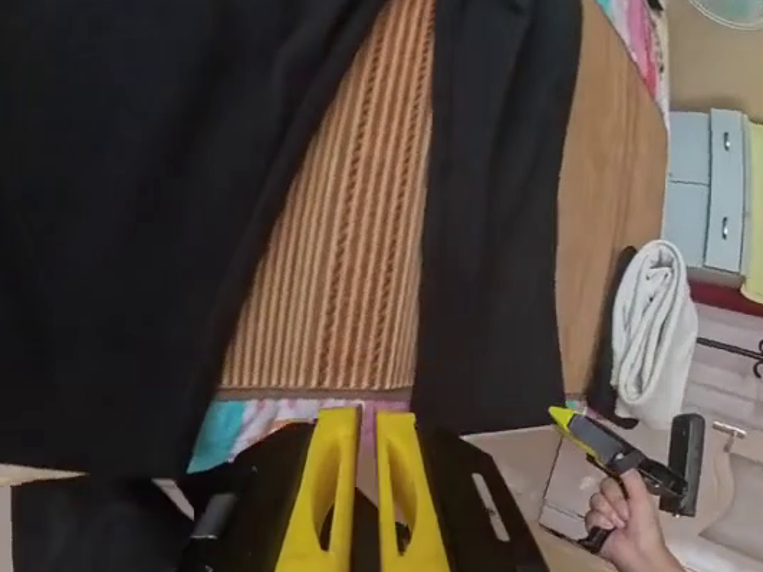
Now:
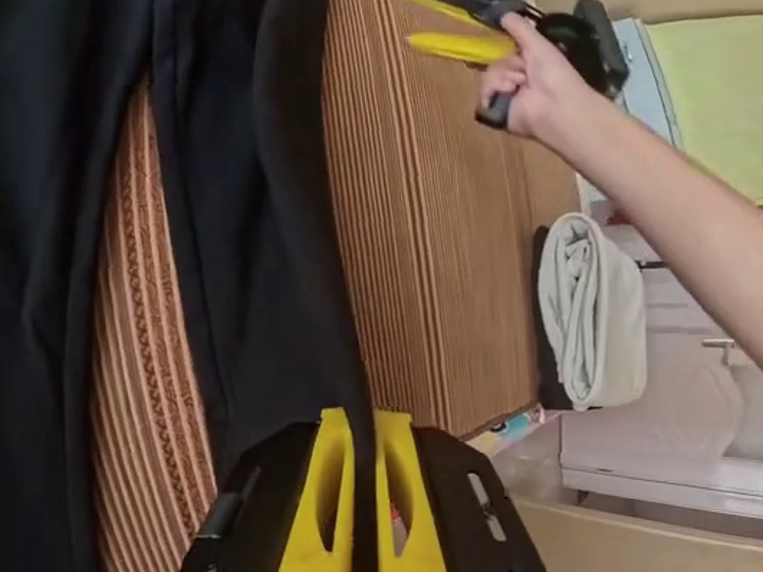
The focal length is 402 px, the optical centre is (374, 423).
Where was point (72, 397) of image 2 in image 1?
[290, 148]
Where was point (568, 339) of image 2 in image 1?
[631, 347]
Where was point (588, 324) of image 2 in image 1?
[653, 339]
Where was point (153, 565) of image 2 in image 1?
[280, 354]
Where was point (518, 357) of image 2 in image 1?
[586, 346]
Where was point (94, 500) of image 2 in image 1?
[260, 254]
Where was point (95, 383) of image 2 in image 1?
[308, 152]
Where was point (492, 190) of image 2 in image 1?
[605, 195]
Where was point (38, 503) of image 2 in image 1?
[205, 225]
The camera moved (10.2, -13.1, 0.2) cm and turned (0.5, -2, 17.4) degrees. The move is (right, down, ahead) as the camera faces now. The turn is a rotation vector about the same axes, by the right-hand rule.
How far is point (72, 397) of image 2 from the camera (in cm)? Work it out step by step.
In image 1: (290, 148)
Lens distortion: too large to triangulate
Estimated depth: about 21.8 cm
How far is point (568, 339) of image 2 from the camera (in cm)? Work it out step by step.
In image 1: (631, 347)
Lens distortion: too large to triangulate
Estimated depth: about 62.4 cm
